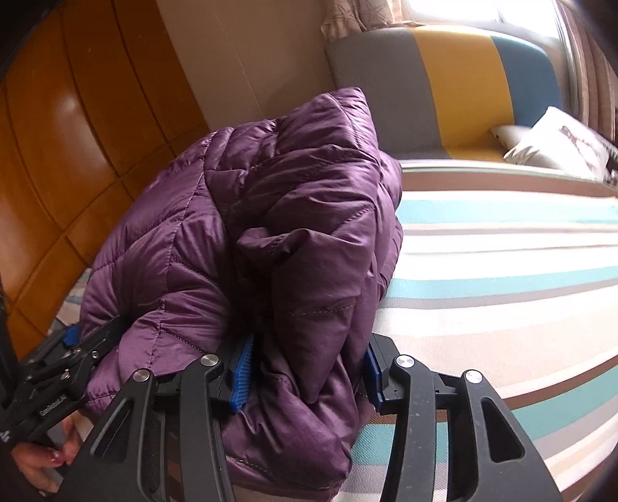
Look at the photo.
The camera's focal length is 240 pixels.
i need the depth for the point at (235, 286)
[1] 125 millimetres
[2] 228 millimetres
1

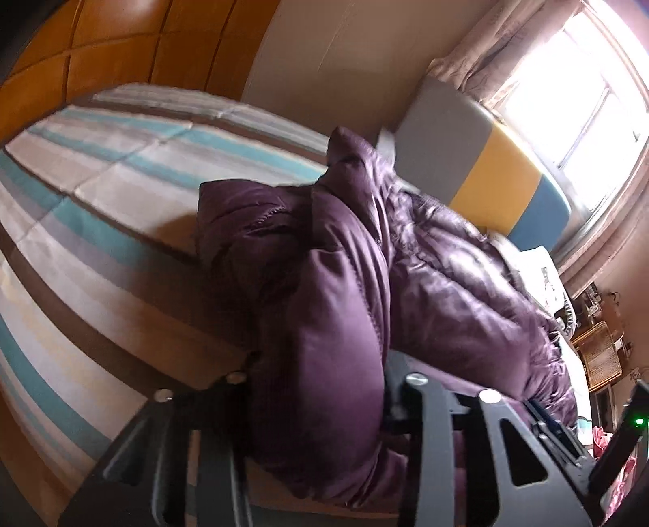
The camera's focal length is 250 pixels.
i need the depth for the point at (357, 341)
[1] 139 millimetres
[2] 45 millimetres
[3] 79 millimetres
3

